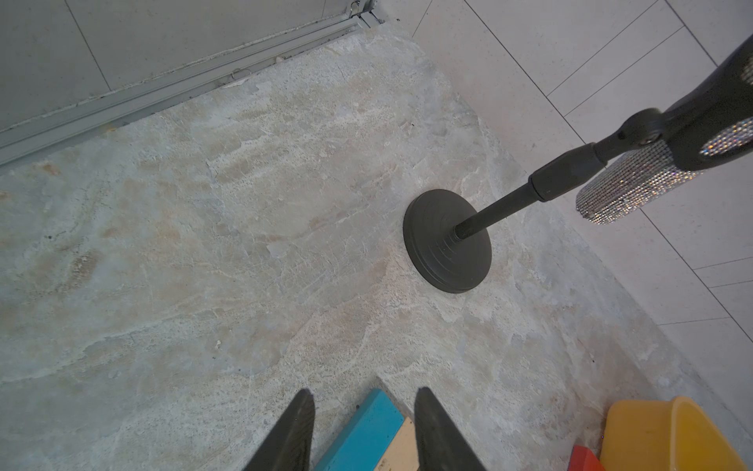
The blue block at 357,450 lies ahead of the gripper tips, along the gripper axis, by 0.042 m.
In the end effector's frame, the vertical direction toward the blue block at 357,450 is down.
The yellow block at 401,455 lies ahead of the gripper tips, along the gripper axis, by 0.046 m.
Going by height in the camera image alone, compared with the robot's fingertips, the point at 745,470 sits lower.
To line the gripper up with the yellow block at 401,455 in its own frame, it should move 0.026 m right and 0.127 m down.
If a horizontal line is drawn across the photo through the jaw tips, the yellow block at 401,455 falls below it.
